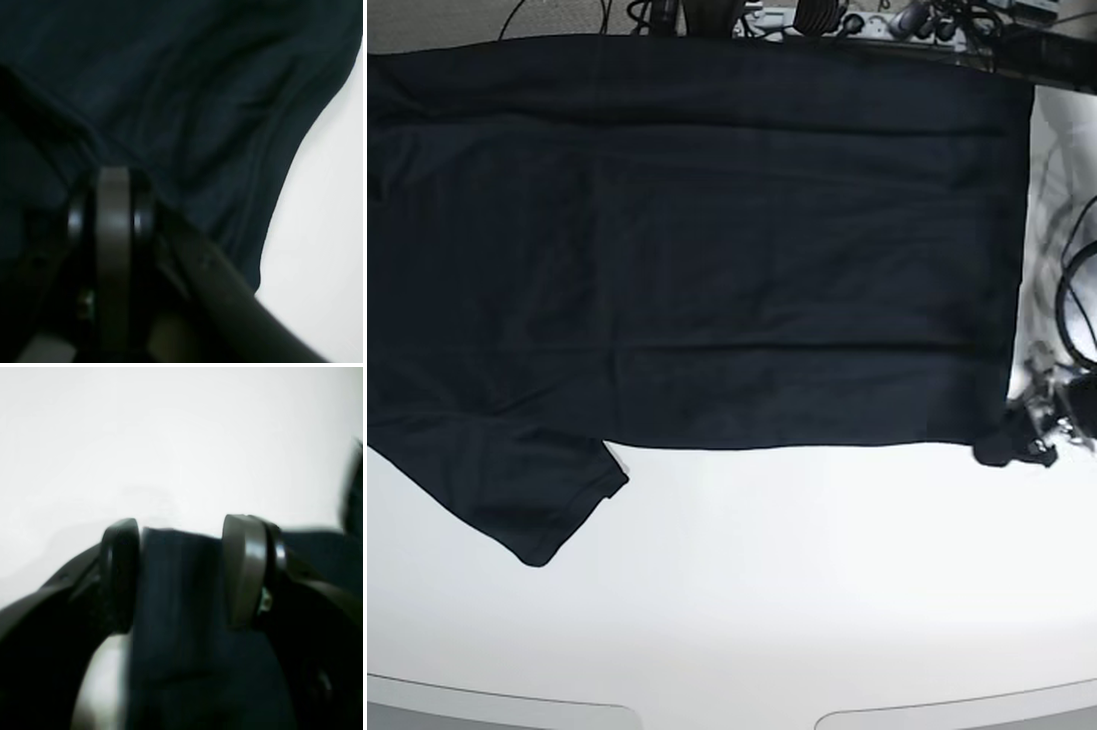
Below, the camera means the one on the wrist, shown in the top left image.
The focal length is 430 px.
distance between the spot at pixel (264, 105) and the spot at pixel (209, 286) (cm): 20.3
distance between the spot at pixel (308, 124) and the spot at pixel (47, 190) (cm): 16.4
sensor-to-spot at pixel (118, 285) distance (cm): 9.2
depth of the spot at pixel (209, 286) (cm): 7.5
